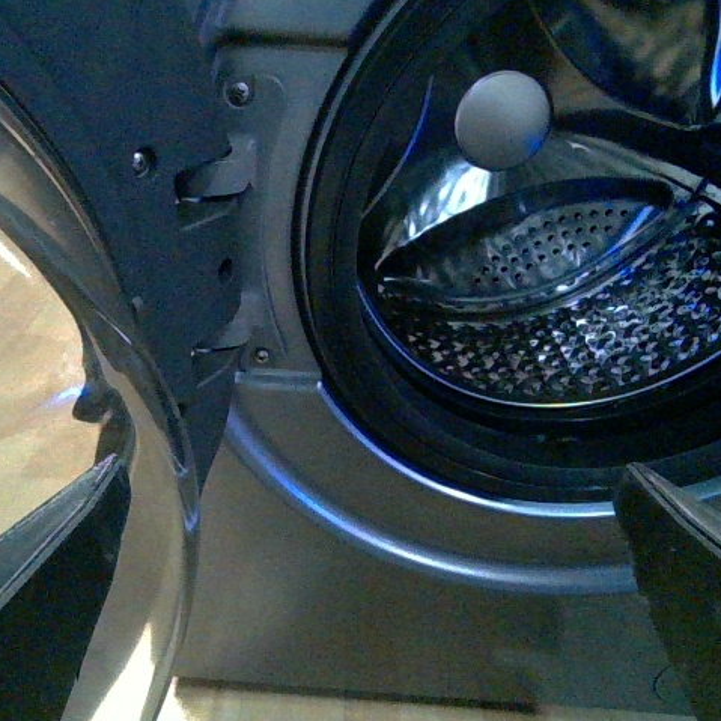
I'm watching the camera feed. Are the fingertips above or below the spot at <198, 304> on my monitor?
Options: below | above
below
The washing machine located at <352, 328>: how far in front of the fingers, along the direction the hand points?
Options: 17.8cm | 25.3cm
25.3cm
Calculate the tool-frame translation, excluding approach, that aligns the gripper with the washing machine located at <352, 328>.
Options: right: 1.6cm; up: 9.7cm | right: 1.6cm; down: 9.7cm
right: 1.6cm; down: 9.7cm
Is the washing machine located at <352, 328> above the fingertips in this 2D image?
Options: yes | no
yes
